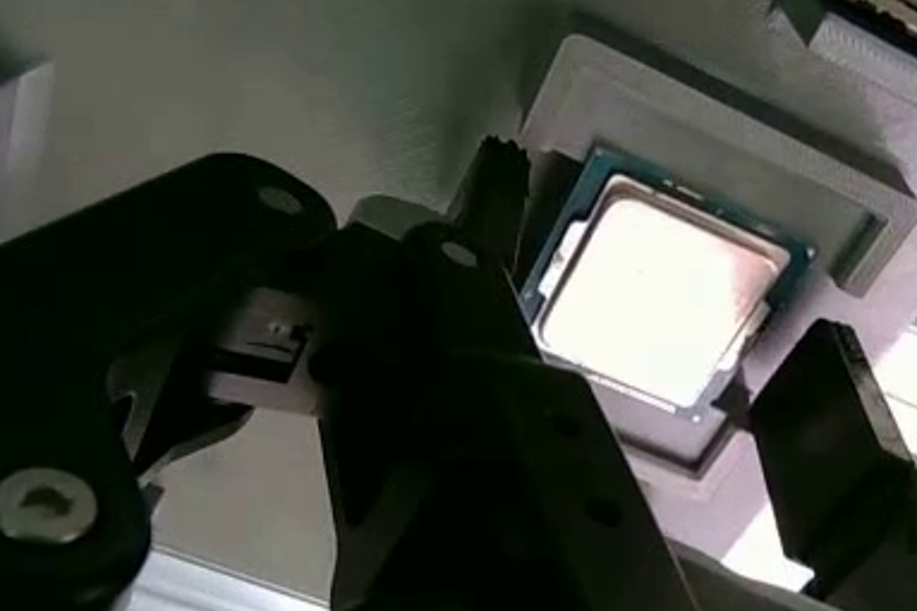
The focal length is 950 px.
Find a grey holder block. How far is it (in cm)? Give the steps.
Position in the image: (647, 106)
Edges: (543, 77), (900, 241)
Size in pixels = √((900 - 543)² + (241 - 77)²) = 393 px
True size ≈ 5.8 cm
Depth = focal length × true size / size in pixels = 950 × 5.8 / 393 = 14.0 cm
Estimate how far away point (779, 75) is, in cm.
14.0
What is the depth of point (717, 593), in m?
0.087
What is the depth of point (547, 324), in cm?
14.9
